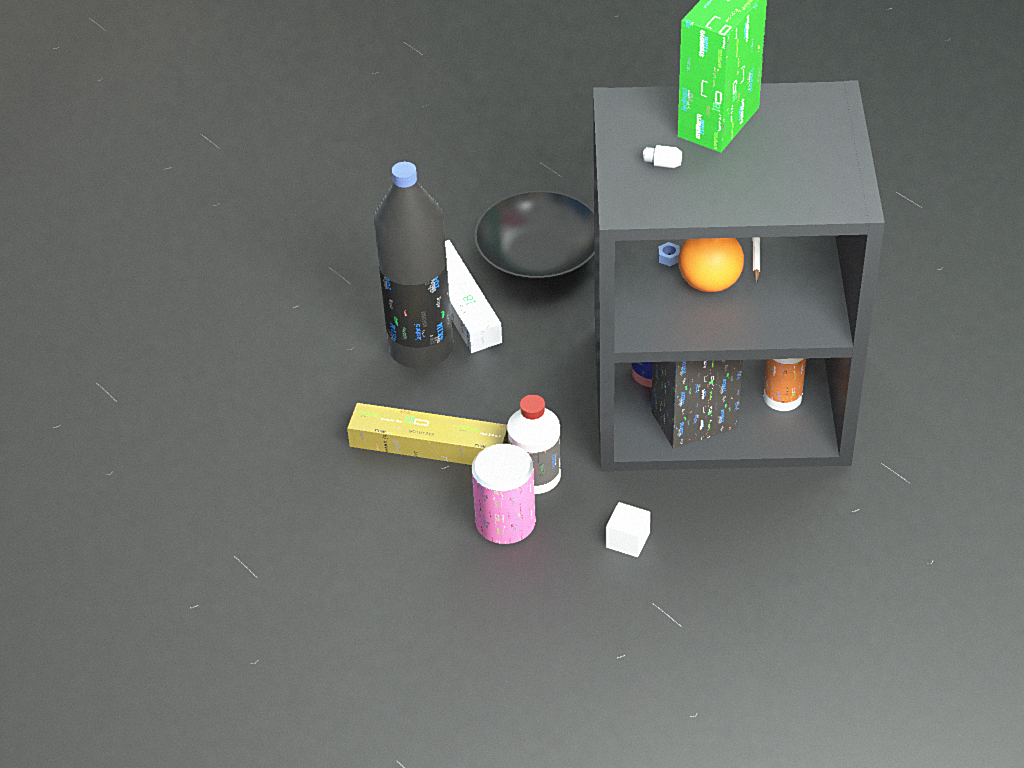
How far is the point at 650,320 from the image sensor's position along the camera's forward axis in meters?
2.42

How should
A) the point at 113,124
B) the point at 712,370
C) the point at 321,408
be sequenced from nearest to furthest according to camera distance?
the point at 712,370, the point at 321,408, the point at 113,124

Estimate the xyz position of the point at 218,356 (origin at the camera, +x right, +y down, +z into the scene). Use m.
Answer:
(-0.395, -0.037, 2.708)

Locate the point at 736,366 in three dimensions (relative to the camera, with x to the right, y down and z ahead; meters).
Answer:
(0.277, -0.022, 2.476)

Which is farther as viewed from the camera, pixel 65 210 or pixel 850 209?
pixel 65 210

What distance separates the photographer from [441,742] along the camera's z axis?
7.475ft

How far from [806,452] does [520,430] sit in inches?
14.54

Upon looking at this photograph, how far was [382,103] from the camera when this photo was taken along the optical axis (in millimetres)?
3064

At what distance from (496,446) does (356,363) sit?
1.098 feet

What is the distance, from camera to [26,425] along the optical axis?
103.70 inches

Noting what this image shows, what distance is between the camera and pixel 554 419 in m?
2.47

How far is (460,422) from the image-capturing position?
2561 millimetres

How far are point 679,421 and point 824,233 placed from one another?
367 millimetres

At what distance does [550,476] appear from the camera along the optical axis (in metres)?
2.51

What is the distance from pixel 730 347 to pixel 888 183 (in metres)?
0.63

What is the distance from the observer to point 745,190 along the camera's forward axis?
2.28 meters

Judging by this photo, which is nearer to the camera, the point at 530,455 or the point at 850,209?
the point at 850,209
